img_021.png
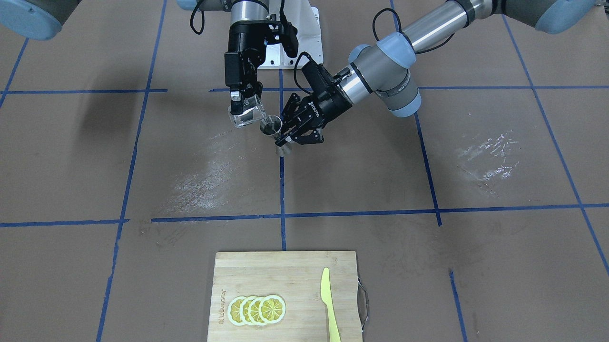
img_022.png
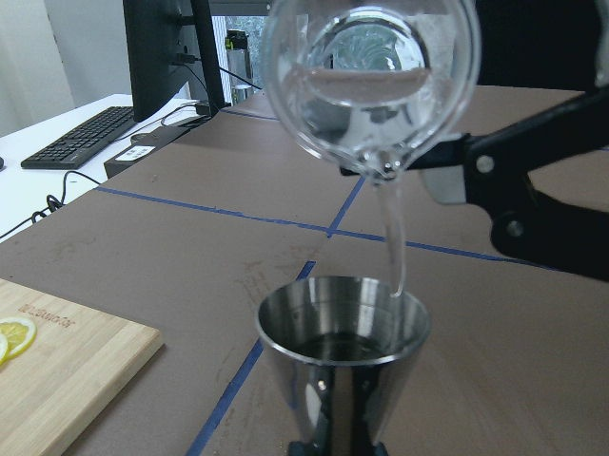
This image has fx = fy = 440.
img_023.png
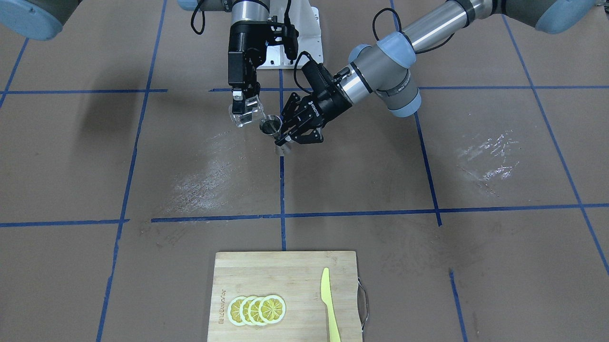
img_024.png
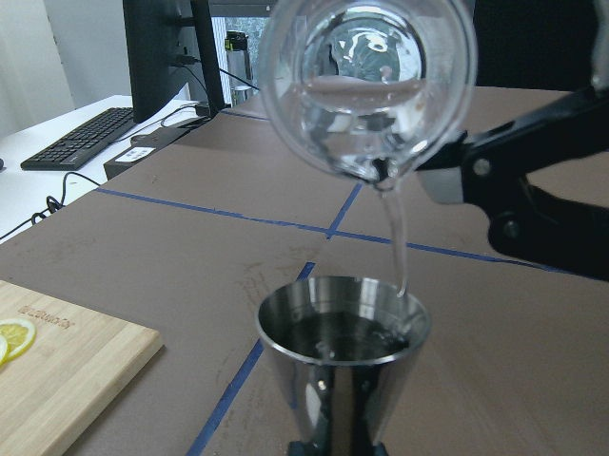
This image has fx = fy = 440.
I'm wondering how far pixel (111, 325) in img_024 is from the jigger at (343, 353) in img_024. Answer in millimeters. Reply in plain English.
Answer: roughly 355 millimeters
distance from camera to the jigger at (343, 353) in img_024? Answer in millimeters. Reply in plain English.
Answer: Maybe 122 millimeters.
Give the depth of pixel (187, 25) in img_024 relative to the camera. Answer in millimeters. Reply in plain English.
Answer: 1023 millimeters, roughly.
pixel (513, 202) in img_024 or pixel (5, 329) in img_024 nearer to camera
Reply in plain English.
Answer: Pixel (513, 202) in img_024 is in front.
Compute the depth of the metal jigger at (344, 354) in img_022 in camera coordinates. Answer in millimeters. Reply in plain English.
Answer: Around 126 millimeters.
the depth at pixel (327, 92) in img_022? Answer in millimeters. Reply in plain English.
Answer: Approximately 122 millimeters.
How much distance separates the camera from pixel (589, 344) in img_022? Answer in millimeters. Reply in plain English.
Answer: About 395 millimeters from the camera.
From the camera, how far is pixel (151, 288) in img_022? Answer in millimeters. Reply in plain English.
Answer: Depth: 485 millimeters.
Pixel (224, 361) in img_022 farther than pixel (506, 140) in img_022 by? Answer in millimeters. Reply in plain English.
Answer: by 272 millimeters
